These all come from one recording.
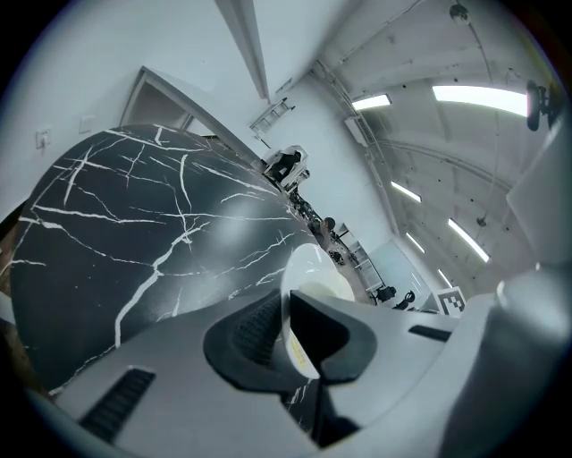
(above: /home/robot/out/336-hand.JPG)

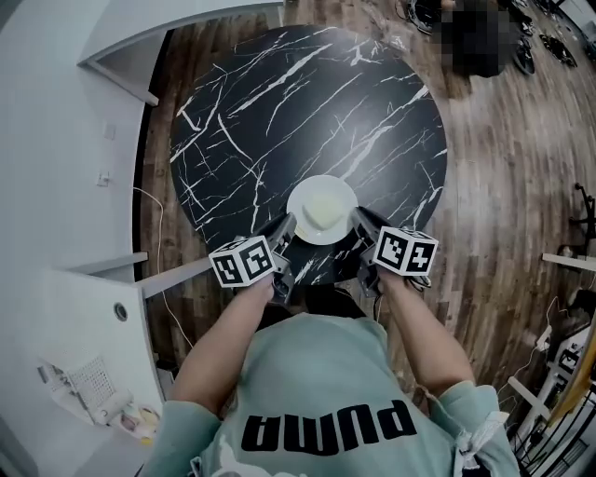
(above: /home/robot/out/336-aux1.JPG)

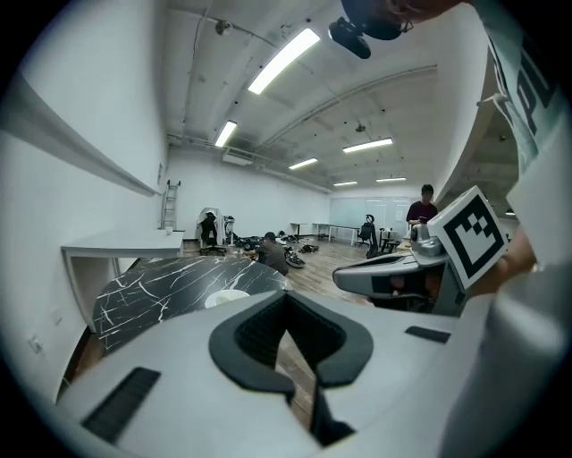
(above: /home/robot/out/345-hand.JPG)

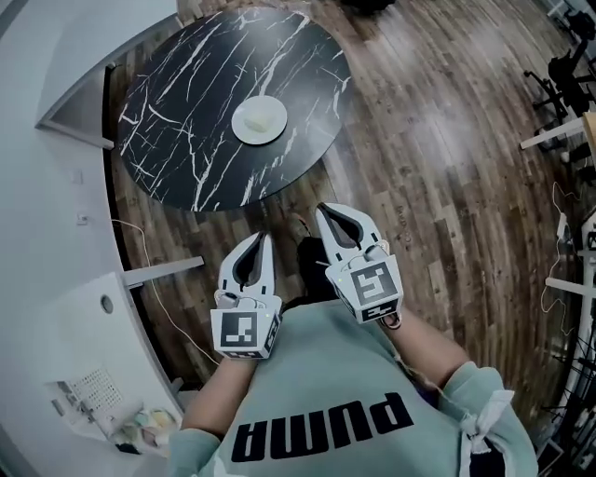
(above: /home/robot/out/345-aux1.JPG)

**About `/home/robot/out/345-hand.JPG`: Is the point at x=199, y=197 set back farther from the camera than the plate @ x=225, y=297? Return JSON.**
{"estimate": true}

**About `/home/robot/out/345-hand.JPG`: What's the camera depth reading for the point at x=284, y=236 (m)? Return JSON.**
{"estimate_m": 5.41}

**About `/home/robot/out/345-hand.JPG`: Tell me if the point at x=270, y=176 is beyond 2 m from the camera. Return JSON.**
{"estimate": true}

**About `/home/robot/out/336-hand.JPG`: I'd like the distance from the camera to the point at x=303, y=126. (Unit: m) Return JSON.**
{"estimate_m": 3.45}

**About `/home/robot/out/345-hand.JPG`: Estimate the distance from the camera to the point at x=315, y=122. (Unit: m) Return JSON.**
{"estimate_m": 3.06}

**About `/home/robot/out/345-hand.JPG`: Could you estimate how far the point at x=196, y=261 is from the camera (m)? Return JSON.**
{"estimate_m": 0.70}

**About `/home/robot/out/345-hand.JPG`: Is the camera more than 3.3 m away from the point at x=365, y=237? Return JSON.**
{"estimate": true}

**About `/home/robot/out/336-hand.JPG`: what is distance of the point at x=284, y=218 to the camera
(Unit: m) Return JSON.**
{"estimate_m": 0.49}

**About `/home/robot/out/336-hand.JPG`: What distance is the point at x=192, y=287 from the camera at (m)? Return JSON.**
{"estimate_m": 0.13}

